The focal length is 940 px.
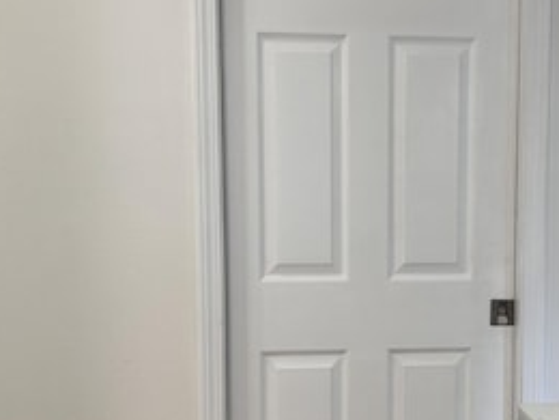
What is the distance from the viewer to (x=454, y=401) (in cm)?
238

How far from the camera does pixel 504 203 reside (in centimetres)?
235

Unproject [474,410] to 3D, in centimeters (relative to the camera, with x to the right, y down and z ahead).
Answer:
(51, 52, 238)

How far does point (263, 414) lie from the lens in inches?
93.3

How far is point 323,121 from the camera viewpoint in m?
2.34

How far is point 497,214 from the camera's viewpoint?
7.72ft

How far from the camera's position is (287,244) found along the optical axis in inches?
92.7

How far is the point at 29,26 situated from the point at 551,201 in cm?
132

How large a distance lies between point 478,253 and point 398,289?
0.23 m

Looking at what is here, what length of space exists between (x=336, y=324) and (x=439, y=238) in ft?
1.12

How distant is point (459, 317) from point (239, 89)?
79cm

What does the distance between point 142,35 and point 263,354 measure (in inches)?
32.2

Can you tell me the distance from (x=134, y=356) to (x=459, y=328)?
0.81 meters

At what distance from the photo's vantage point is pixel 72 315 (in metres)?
2.32

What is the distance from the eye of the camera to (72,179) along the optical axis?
91.0 inches

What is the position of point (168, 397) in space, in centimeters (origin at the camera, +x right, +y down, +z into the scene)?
(-27, 46, 233)

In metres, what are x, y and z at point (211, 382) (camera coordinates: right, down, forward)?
(-0.16, 0.42, 2.30)

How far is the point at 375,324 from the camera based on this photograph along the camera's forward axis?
2.36 m
